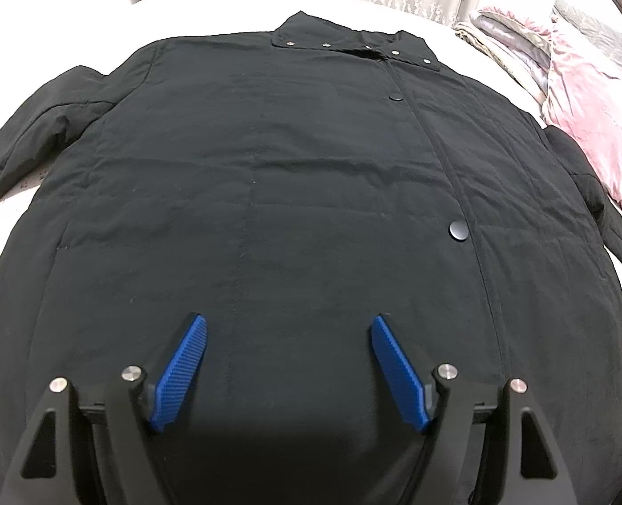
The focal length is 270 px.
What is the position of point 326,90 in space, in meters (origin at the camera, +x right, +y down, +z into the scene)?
(0.018, -0.153, 0.228)

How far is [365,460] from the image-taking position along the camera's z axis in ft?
0.30

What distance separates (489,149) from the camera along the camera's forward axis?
227 millimetres

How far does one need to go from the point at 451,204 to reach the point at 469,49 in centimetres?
90.0

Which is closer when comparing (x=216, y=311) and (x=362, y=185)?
(x=216, y=311)

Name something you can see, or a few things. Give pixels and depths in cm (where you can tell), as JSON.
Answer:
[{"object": "pink pillow", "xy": [587, 115]}, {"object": "black coat", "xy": [277, 181], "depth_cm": 15.9}, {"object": "collar", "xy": [356, 43], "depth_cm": 30.4}]

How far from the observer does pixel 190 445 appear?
83 millimetres

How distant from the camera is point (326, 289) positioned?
0.13 metres

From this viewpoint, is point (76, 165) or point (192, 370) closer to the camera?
point (192, 370)

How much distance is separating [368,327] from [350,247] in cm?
4.3

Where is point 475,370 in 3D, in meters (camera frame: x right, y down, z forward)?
(0.085, 0.060, 0.112)

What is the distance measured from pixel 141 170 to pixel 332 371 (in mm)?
159

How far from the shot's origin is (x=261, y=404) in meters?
0.10

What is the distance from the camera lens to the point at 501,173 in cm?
20.9

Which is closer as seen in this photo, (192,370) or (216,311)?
(192,370)

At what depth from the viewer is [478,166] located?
0.678 feet

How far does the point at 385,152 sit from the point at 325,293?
124mm

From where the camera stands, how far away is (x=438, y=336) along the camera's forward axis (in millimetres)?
123
